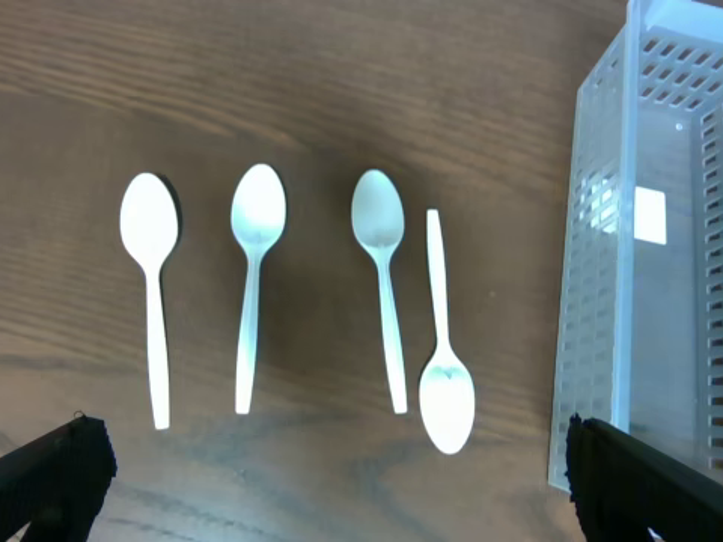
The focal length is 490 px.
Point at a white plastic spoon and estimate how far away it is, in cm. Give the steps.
Location: (146, 217)
Edges: (149, 173), (149, 387)
Span in the image = 387 - 173 = 214 px
Real span ≈ 14.5 cm
Depth = focal length * real span / span in the image = 490 * 14.5 / 214 = 33.2 cm
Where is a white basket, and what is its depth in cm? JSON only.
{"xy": [686, 336], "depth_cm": 35.1}
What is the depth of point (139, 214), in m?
0.331
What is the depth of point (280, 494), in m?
0.298
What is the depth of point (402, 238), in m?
0.354
